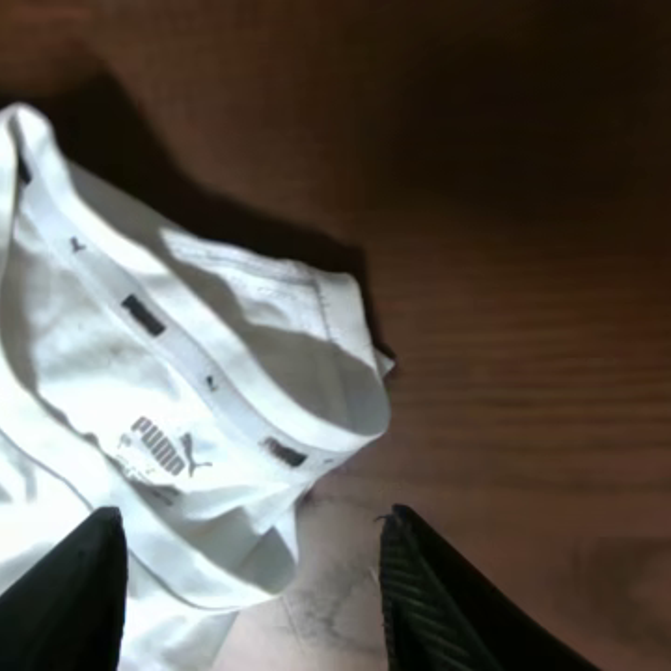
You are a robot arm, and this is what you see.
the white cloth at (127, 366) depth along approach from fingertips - 8.1 cm
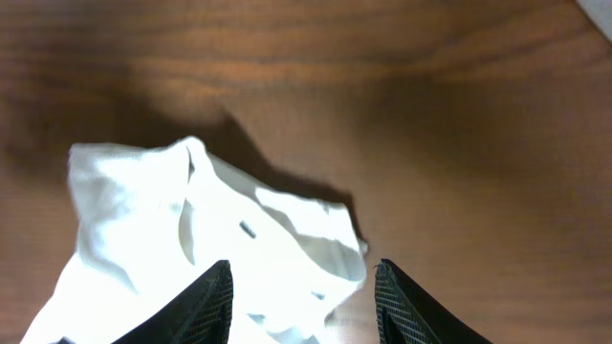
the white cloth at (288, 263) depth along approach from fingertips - 7.8 cm
